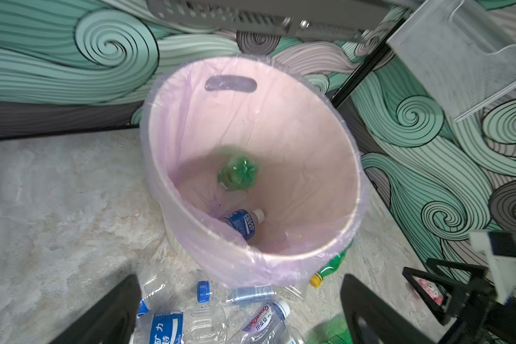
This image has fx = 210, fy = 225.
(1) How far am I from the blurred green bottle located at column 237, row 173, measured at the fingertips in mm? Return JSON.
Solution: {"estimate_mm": 366}
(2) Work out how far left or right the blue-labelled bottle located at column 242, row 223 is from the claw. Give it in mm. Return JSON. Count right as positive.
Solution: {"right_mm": 8}
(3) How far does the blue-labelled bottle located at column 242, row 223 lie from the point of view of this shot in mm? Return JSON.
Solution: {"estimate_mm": 435}
